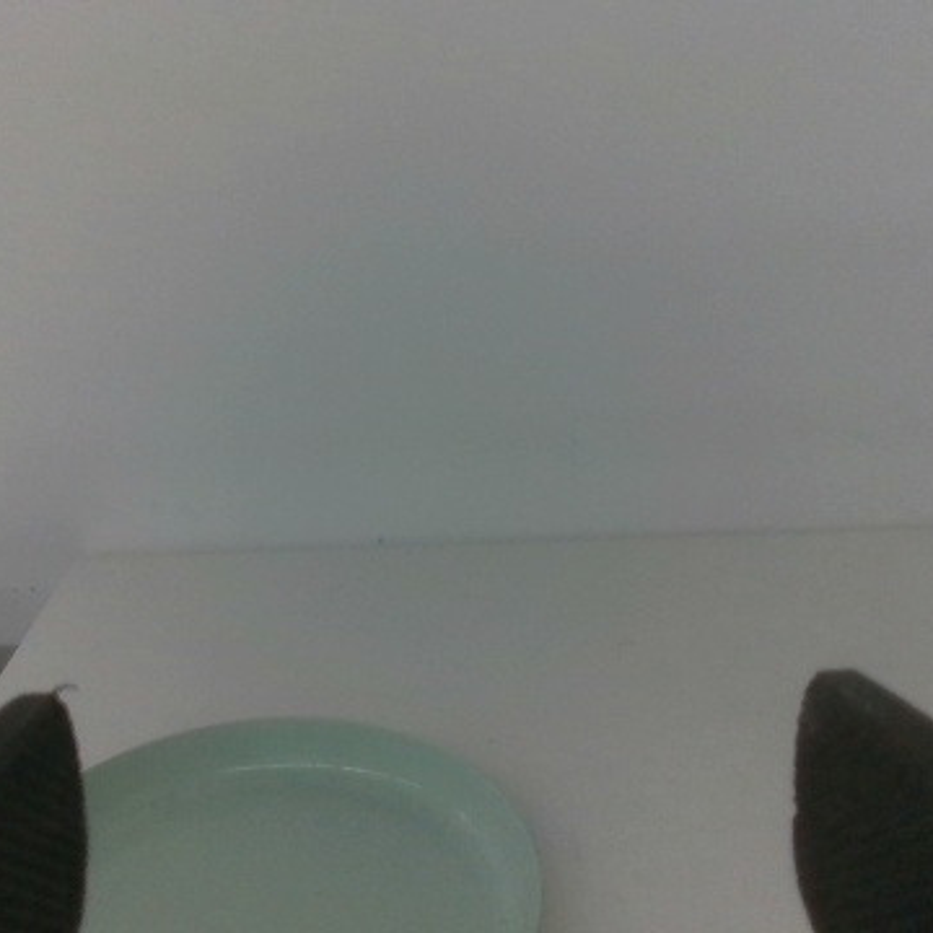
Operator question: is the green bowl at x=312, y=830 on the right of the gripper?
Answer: No.
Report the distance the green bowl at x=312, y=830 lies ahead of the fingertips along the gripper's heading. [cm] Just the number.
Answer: 25
